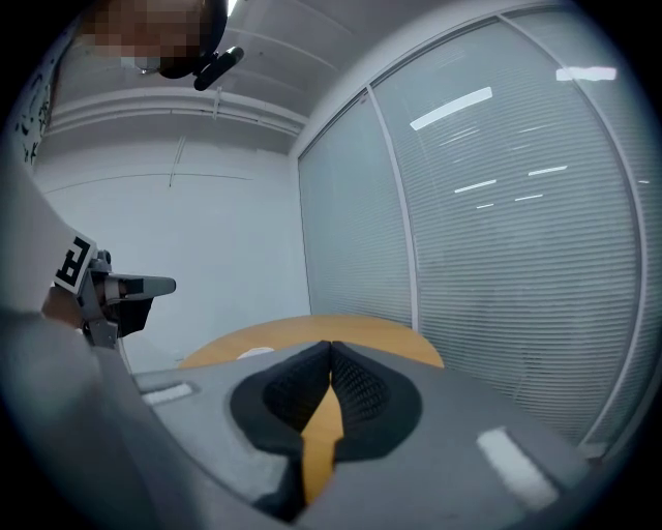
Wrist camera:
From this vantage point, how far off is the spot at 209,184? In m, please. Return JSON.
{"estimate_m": 1.32}

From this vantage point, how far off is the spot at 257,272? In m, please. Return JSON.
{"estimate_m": 1.53}

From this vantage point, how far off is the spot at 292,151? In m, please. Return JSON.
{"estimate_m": 1.80}

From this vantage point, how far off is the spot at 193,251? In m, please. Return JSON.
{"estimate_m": 1.20}

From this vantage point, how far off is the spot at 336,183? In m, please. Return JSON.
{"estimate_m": 1.19}

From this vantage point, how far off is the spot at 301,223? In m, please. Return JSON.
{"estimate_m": 1.66}

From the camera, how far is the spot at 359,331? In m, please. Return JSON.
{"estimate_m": 0.71}

